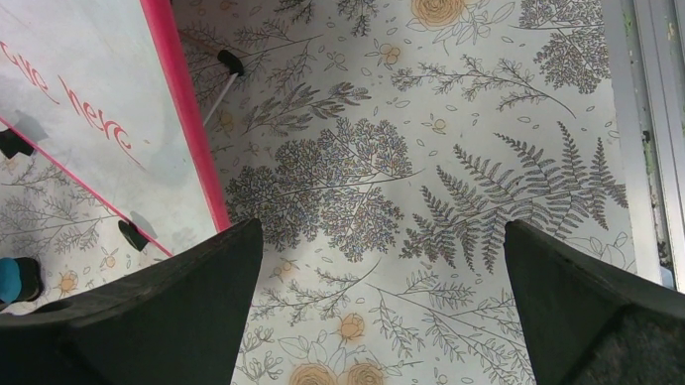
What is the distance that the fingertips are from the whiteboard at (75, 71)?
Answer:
14.2 cm.
